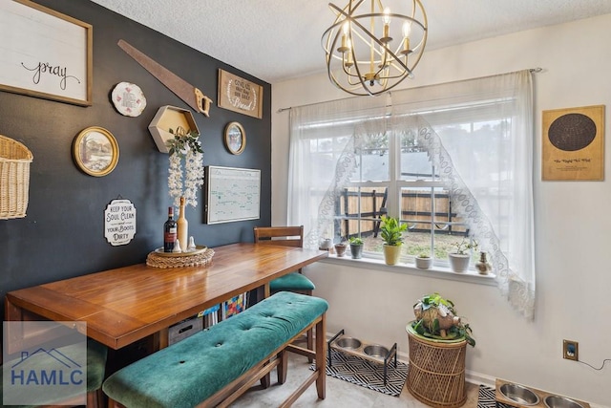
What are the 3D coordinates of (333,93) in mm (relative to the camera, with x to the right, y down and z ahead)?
(255, -1003, 2803)

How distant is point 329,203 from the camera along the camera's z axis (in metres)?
2.79

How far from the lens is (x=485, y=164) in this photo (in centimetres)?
217

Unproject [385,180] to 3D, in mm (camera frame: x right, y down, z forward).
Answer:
(684, -205, 2656)

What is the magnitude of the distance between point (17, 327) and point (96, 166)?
0.90 metres

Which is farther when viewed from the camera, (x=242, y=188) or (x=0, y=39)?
(x=242, y=188)

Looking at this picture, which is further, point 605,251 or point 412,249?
point 412,249

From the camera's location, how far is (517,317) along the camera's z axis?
210 cm

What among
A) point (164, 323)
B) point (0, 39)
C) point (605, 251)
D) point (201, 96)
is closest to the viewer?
point (164, 323)

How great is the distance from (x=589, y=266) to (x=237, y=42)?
2799mm

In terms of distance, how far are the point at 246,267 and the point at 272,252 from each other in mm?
430

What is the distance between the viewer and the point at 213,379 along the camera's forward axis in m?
1.18

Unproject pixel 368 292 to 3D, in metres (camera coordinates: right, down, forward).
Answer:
(0.54, 0.75, 2.62)

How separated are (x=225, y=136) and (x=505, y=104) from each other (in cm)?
213

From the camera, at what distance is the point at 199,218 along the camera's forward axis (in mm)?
2488

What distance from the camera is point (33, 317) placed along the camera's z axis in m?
1.55

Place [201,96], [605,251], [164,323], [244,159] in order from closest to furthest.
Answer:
1. [164,323]
2. [605,251]
3. [201,96]
4. [244,159]

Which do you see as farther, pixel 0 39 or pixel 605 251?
pixel 605 251

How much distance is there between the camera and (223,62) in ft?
8.71

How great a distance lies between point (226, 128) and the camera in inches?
106

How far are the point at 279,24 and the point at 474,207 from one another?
183cm

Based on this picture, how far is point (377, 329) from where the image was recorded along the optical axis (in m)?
2.58

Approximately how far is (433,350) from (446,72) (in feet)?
6.45
